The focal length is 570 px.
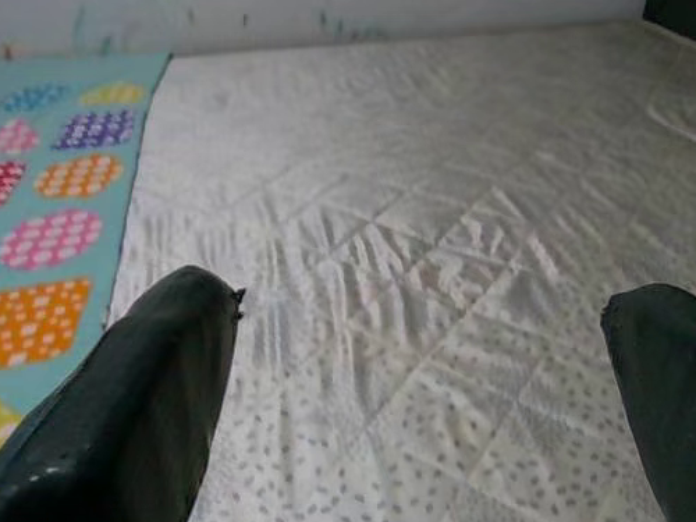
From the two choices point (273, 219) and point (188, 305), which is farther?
point (273, 219)

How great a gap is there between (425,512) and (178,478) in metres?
0.400

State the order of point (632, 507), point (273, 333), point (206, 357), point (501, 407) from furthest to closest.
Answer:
point (273, 333) → point (501, 407) → point (632, 507) → point (206, 357)

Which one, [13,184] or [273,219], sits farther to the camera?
[13,184]

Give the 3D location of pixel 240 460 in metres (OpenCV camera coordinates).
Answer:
(-0.091, 0.169, 0.480)

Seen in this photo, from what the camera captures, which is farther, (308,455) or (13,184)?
(13,184)

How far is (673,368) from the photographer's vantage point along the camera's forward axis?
0.079 meters

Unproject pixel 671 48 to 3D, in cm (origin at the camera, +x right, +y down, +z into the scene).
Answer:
(74.9, -49.2, 127.6)

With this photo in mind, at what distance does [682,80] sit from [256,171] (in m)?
0.896

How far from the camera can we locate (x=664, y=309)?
0.085 m

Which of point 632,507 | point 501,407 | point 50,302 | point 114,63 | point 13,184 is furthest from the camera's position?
point 114,63

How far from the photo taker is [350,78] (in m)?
1.196

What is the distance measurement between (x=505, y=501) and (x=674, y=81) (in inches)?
41.09

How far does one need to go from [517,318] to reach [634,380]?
52.2 cm

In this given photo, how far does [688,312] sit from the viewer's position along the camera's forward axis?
3.21 inches

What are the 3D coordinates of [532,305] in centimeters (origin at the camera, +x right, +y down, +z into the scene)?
(20.3, 4.9, 61.0)

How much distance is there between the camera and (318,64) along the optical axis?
126.7cm

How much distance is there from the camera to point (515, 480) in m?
0.445

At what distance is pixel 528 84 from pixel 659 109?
251mm

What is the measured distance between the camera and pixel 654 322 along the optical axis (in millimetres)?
85

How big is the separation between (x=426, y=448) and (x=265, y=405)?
15.3 cm

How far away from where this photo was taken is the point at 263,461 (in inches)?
18.76

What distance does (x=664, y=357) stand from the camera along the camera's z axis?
82 mm
